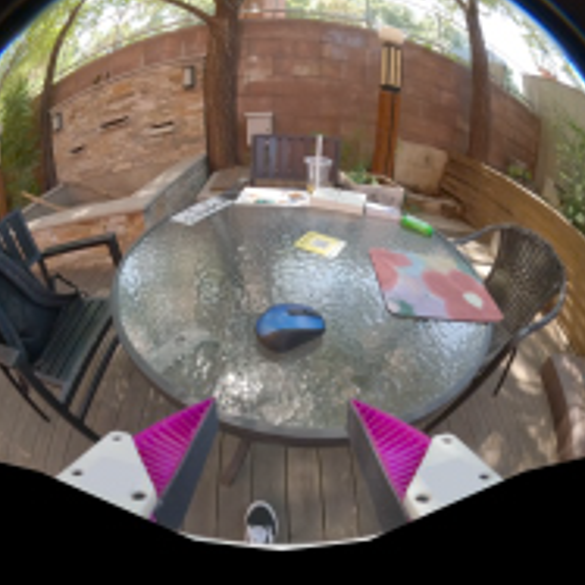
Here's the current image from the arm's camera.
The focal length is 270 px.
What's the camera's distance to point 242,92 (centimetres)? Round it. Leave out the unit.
272
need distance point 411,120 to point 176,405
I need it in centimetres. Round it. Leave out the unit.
410
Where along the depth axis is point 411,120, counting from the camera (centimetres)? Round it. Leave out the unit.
296
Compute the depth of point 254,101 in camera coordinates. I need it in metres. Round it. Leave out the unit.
2.82
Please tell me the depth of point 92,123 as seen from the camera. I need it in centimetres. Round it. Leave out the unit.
242
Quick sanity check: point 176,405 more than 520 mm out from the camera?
no
